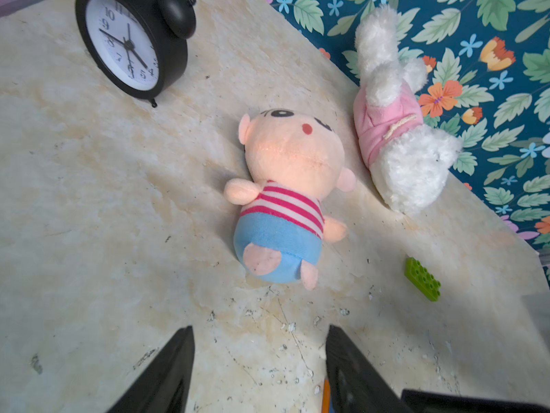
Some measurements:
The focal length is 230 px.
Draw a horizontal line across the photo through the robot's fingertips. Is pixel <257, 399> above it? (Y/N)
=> N
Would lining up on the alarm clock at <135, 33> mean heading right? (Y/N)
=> N
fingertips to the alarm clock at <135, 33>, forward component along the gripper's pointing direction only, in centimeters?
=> 18.3
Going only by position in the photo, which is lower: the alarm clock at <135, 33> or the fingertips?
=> the fingertips
